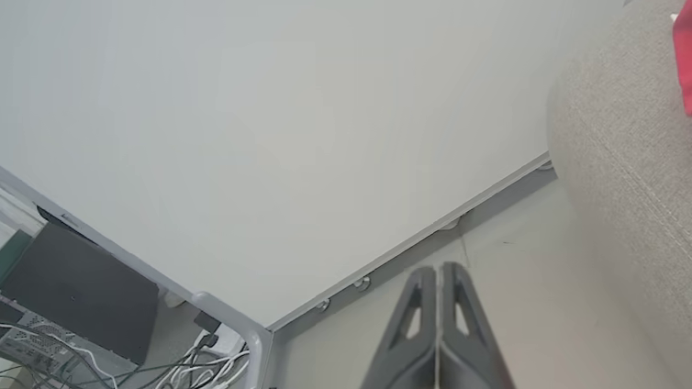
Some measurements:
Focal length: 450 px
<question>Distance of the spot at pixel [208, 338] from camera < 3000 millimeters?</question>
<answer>yes</answer>
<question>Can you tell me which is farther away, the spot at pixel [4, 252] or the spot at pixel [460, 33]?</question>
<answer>the spot at pixel [4, 252]</answer>
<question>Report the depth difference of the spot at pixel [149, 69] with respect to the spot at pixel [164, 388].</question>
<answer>roughly -584 millimeters</answer>
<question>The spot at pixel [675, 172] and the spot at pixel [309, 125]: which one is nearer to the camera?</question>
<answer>the spot at pixel [675, 172]</answer>
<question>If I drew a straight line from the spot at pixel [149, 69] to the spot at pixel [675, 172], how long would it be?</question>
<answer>roughly 698 millimeters</answer>
